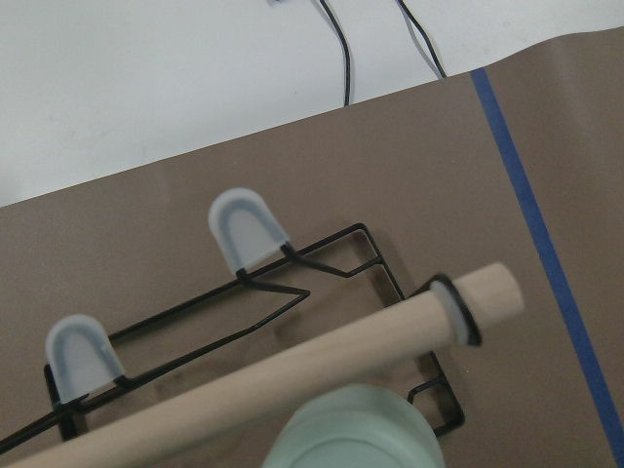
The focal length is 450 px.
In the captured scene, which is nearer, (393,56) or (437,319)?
(437,319)

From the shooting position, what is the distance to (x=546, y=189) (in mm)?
292

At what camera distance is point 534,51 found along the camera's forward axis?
0.307 metres

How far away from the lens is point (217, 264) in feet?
1.015

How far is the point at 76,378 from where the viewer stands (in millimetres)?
140

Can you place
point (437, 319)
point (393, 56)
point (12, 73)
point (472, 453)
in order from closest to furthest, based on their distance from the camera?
1. point (437, 319)
2. point (472, 453)
3. point (393, 56)
4. point (12, 73)

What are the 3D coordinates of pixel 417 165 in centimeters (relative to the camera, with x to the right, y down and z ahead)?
(7.1, -4.8, 30.6)

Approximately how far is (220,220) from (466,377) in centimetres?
20.1

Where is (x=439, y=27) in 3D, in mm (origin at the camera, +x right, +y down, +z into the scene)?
(124, -203, 440)

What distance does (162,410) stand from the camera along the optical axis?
0.116 m

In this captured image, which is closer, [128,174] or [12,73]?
[128,174]

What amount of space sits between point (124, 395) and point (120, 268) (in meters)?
0.085

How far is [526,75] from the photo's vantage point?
1.004 feet

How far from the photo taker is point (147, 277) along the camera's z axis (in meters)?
0.314

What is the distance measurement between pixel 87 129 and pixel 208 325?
0.285 m

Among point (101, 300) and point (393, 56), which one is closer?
point (101, 300)

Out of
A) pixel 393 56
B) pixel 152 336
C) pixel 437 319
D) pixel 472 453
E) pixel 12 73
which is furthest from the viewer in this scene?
pixel 12 73

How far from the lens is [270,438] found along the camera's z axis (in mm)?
280

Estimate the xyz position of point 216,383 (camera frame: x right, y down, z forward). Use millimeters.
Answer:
(-24, 38, 116)

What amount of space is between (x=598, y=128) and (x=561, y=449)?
0.202m

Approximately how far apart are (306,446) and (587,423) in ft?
0.695

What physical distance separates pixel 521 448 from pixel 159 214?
0.276 meters

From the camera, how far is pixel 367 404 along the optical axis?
15.7 cm
